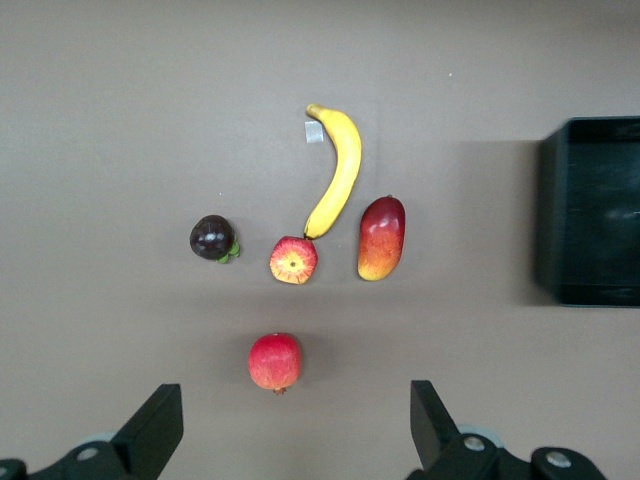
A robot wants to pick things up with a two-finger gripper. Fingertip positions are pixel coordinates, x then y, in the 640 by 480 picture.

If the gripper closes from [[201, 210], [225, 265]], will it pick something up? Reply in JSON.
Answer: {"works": true}

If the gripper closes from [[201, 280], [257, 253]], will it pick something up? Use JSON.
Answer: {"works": false, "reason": "misses"}

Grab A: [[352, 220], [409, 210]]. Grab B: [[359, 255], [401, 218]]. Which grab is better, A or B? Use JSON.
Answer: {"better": "A", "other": "slips"}

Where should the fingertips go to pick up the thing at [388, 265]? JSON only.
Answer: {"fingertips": [[352, 235], [408, 239]]}

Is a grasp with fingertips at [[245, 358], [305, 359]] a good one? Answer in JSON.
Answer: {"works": true}

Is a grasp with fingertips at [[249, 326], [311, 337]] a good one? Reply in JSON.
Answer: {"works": false, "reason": "misses"}

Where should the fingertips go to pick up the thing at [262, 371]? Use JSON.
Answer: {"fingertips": [[244, 355], [305, 366]]}

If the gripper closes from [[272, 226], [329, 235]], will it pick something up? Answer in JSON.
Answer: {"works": false, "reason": "slips"}

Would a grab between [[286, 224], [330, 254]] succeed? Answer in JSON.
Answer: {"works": false, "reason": "slips"}

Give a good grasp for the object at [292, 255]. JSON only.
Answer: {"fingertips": [[266, 250], [322, 264]]}

